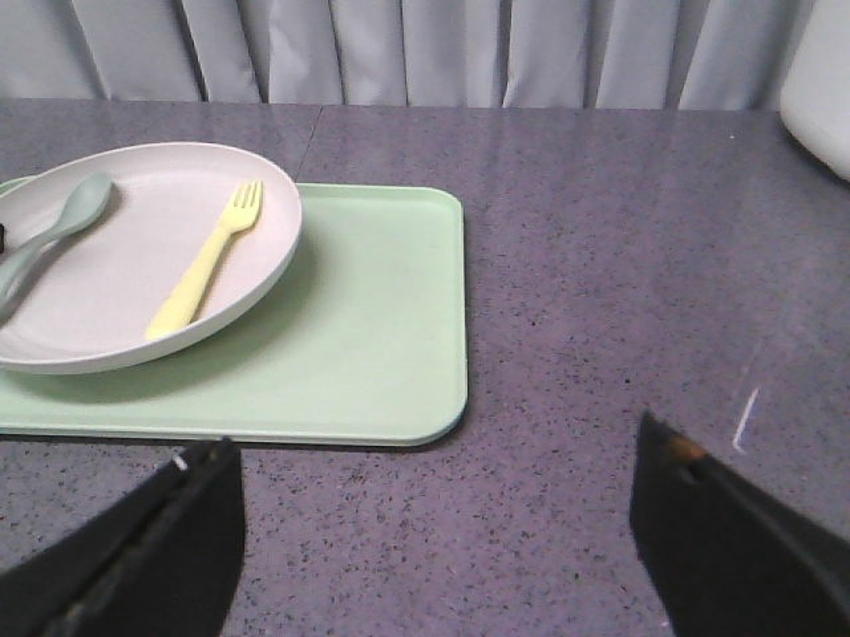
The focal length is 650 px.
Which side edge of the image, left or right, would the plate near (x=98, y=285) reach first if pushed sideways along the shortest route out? left
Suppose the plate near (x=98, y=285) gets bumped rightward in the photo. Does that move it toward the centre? yes
